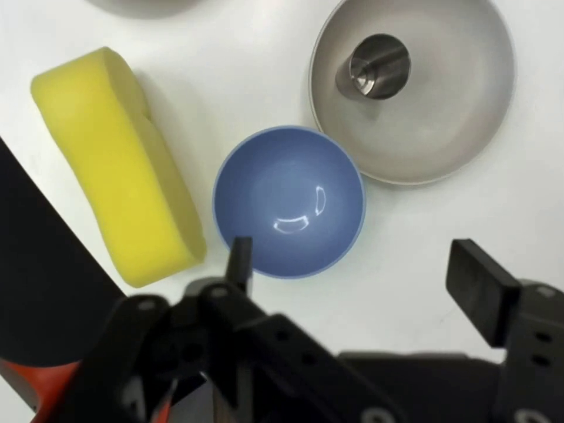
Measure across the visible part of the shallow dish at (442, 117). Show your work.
True size ≈ 22.2 cm
Edge pixels: (310, 92), (512, 92)
Size in pixels = 512 - 310 = 202 px
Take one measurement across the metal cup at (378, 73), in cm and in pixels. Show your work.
True size ≈ 6.1 cm
Edge pixels: (352, 51), (399, 91)
Size in pixels = sqrt((399 - 352)^2 + (91 - 51)^2) = 62 px
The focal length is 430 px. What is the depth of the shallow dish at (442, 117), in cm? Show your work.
Depth = focal length * true size / size in pixels = 430 * 22.2 / 202 = 47.3 cm
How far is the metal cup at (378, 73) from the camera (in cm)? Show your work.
Depth = focal length * true size / size in pixels = 430 * 6.1 / 62 = 42.3 cm
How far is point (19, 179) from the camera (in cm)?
78.0
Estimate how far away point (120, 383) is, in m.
0.085
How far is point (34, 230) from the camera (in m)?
0.801
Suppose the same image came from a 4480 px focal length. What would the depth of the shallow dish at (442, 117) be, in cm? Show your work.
Depth = focal length * true size / size in pixels = 4480 * 22.2 / 202 = 492.4 cm
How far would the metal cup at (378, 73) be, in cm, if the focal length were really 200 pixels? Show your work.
Depth = focal length * true size / size in pixels = 200 * 6.1 / 62 = 19.7 cm
